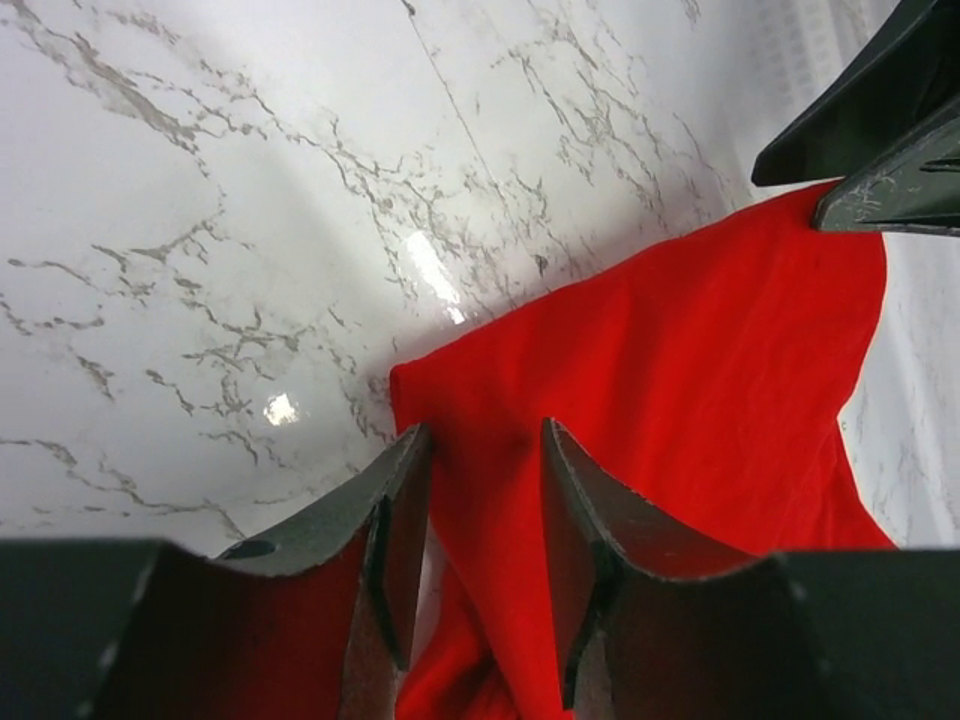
> How far to the left or right of where the gripper is pointing is the red cloth @ (698, 363)?
right: 7.1 centimeters
> Robot, how far forward along the gripper's axis is the red cloth @ (698, 363) from your fingertips?
4.3 centimeters
